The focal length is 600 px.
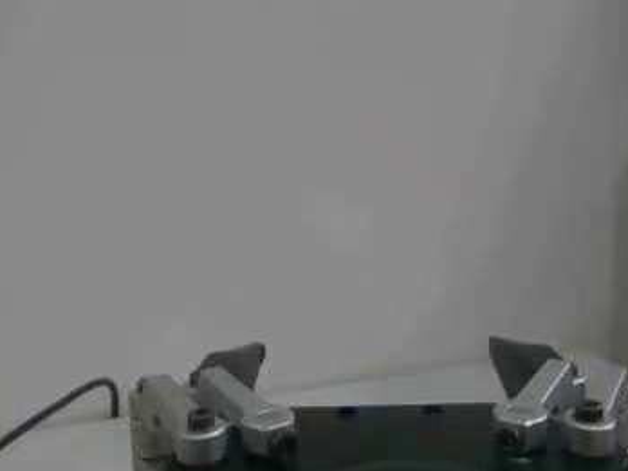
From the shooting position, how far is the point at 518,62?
0.635 meters

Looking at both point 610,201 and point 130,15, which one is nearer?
point 130,15

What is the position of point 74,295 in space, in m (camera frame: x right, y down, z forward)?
(-0.234, 0.058, 0.607)

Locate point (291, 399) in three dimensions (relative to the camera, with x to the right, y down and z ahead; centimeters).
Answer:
(-2.1, 16.3, 59.7)

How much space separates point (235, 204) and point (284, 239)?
2.39 inches

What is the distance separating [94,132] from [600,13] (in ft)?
1.831

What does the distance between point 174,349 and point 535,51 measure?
0.501m

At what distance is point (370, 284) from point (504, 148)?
21.0 cm

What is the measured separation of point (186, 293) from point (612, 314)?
480 millimetres

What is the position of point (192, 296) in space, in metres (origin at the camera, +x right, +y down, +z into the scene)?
(-0.122, 0.062, 0.618)

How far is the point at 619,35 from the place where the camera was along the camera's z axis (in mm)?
644

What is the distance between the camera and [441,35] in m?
0.624

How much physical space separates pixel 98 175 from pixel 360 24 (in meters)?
0.305

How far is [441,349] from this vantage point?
646 mm

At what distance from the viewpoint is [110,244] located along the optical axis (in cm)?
60.7

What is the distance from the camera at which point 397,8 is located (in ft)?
2.022

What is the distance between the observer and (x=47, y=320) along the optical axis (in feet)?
1.989

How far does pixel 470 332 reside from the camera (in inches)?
25.55

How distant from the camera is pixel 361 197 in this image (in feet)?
2.062
